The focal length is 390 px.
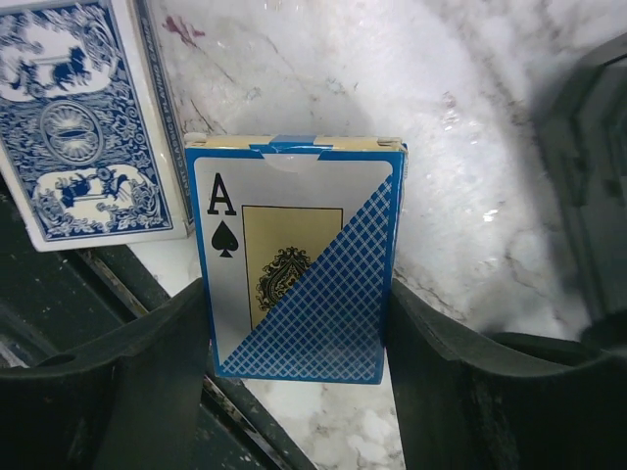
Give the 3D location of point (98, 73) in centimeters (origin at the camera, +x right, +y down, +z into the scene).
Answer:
(-7.3, -5.5, 12.7)

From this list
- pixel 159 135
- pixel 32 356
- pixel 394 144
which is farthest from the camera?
pixel 32 356

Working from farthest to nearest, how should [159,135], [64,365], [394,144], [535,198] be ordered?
[535,198]
[159,135]
[394,144]
[64,365]

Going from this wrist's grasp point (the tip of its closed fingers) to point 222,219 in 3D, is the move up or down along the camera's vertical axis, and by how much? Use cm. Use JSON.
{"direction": "up", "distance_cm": 2.5}

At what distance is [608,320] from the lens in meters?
0.140

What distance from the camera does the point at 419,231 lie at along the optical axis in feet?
0.551

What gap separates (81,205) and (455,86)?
149mm

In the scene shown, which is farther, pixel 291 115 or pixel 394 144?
pixel 291 115

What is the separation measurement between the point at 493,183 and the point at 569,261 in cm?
5.5

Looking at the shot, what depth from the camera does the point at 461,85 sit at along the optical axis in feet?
0.471

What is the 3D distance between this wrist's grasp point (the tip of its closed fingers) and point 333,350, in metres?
0.027

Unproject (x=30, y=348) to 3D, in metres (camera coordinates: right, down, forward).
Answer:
(-0.149, 0.057, 0.197)

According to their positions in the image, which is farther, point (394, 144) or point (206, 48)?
point (206, 48)

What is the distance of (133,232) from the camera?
0.150m

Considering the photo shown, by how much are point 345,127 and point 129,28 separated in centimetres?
8.1

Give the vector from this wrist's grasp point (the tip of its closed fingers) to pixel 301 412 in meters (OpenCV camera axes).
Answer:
(-0.003, 0.078, 0.064)

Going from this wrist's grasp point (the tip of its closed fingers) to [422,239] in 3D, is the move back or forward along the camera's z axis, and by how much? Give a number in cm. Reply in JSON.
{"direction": "forward", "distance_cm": 2.0}

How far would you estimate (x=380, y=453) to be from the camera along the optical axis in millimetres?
226

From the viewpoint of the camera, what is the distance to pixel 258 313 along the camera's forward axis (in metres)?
0.131

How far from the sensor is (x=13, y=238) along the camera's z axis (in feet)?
0.572

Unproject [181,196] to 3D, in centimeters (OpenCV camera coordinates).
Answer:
(-5.1, -1.6, 14.5)

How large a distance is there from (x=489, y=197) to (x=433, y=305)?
0.057 metres

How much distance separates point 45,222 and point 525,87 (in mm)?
193

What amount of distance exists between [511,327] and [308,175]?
139 millimetres

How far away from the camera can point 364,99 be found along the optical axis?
0.146 metres

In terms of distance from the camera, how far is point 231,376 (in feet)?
0.466

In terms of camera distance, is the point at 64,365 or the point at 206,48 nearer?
the point at 64,365
